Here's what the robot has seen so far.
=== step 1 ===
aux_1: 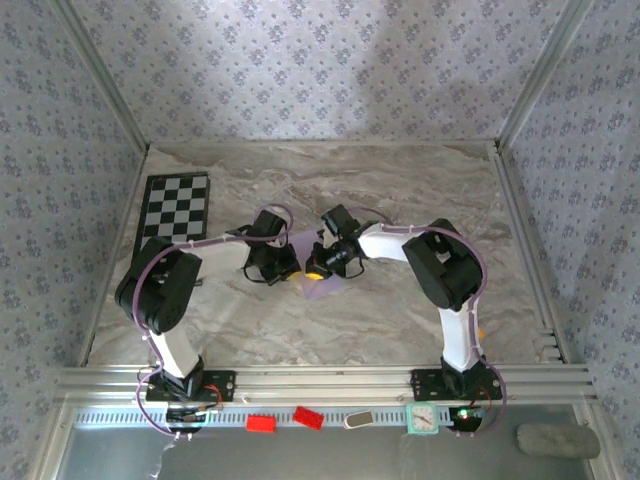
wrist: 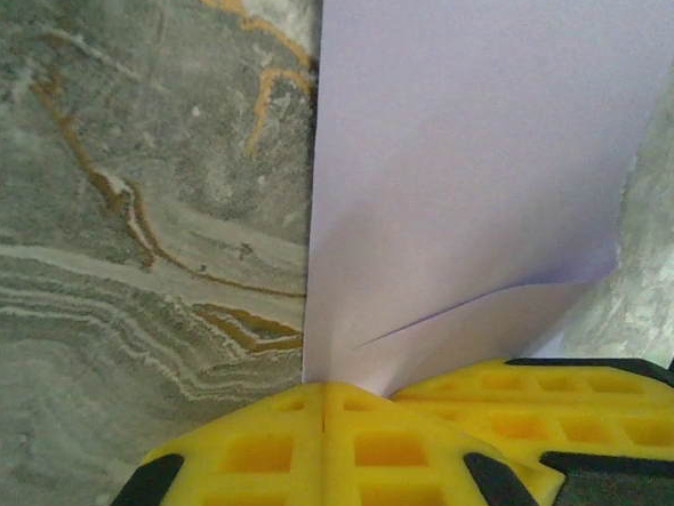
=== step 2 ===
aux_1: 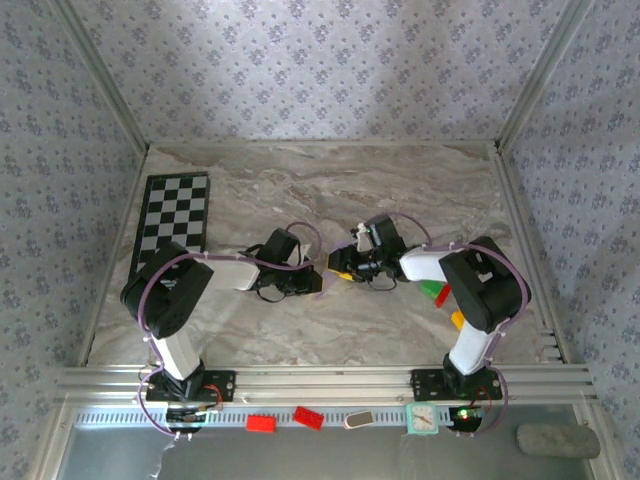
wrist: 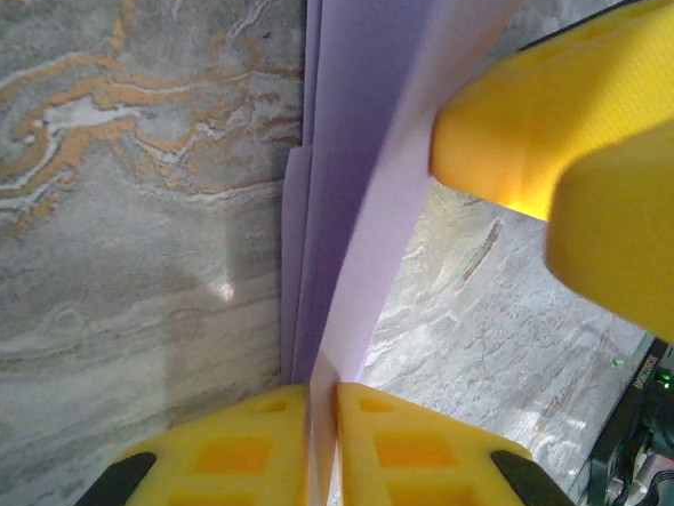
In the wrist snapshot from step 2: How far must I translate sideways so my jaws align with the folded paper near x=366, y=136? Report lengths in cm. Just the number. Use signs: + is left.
-0.8
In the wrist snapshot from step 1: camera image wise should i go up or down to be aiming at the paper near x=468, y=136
up
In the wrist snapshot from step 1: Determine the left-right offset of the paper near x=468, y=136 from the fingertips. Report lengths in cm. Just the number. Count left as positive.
-2.7
